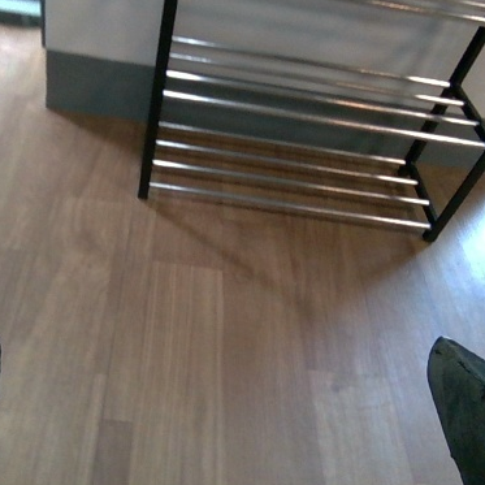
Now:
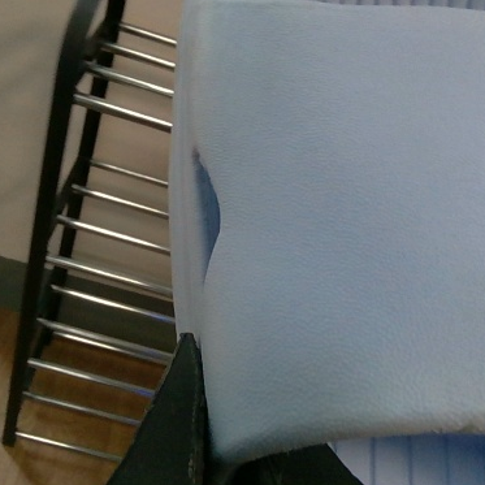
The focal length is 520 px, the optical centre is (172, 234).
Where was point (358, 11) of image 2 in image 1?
out of view
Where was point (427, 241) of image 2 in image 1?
out of view
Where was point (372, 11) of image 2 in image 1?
out of view
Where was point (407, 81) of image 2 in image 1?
out of view
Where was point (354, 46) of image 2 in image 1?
out of view
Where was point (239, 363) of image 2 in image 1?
moved
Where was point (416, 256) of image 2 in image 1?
out of view
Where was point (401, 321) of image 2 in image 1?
out of view
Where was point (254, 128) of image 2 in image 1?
out of view
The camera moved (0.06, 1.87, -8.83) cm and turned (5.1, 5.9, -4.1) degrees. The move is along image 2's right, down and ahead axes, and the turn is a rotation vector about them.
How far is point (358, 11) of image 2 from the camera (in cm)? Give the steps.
Same point in image 1: out of view, so can't triangulate
Depth by eye ≈ 9.8 cm
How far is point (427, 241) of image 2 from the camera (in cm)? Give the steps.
Same point in image 1: out of view, so can't triangulate
Depth by eye ≈ 7.1 cm
